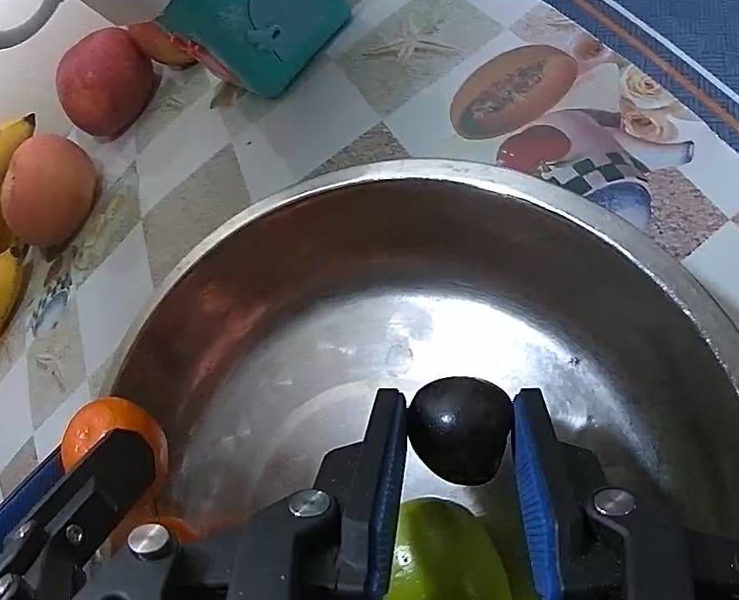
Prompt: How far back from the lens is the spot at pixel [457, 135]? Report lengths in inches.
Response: 7.4

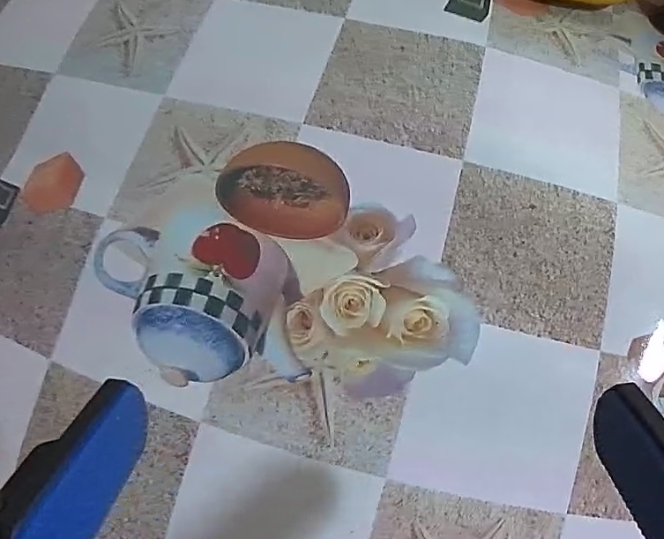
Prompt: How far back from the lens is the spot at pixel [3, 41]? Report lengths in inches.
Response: 9.5

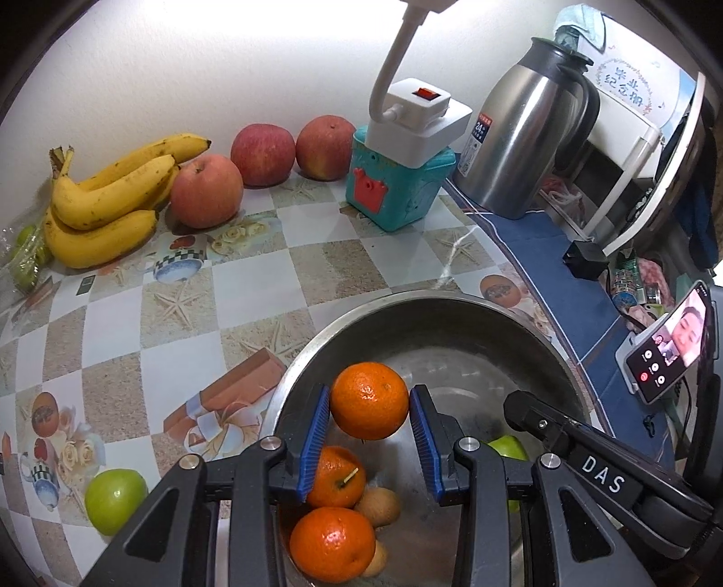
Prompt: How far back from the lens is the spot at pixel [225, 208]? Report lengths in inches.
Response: 8.3

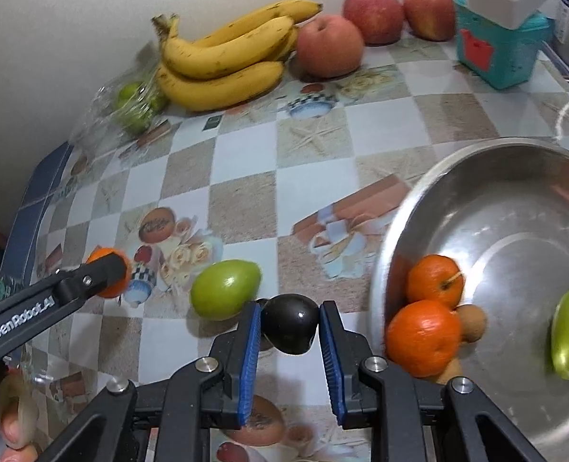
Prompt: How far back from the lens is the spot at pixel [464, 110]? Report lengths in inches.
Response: 8.4

